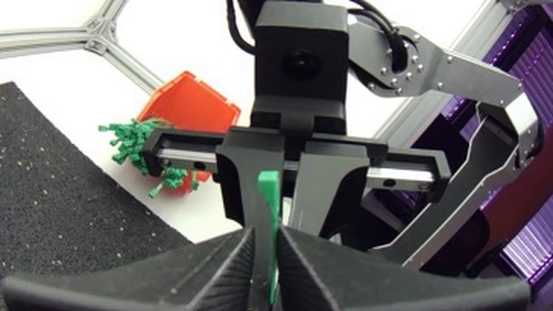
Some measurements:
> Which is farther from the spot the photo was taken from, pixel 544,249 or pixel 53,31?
Pixel 544,249.
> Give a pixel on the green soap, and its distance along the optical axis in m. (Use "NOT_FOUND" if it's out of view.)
NOT_FOUND
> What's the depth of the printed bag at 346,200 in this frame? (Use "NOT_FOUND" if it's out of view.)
NOT_FOUND
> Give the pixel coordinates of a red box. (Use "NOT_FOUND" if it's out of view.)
186,108
